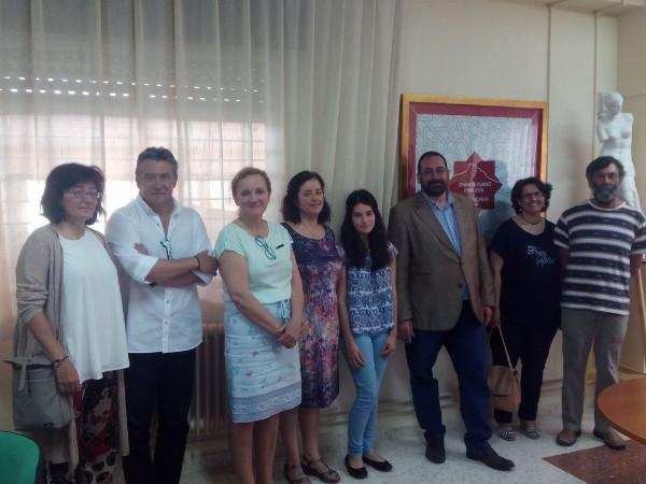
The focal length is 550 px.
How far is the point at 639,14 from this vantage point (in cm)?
337

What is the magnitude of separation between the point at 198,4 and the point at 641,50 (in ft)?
8.73

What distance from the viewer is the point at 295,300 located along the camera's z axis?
2.25 meters

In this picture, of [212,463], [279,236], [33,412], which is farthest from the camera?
[212,463]

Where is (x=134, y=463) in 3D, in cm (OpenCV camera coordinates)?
(-73, 85, 210)

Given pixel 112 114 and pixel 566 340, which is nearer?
pixel 112 114

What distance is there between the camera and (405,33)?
294cm

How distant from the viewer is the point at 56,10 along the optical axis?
2305 mm

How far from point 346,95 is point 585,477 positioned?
7.14 ft

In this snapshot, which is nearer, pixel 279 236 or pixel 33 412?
pixel 33 412

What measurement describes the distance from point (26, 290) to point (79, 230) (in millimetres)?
271

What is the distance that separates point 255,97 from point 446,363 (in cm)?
185

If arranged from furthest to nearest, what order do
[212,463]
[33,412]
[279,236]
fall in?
[212,463] → [279,236] → [33,412]

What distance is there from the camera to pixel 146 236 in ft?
6.74

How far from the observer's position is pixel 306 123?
106 inches

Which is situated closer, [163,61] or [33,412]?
[33,412]

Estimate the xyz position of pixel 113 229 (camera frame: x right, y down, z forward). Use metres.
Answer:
(-0.78, -0.05, 2.04)

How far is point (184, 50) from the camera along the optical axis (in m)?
2.48

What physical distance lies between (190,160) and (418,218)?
1.13 meters

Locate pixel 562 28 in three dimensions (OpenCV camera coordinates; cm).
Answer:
(146, -130, 333)

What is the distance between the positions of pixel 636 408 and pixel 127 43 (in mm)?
2399

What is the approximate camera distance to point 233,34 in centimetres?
257

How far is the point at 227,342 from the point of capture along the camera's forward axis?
2.15 metres
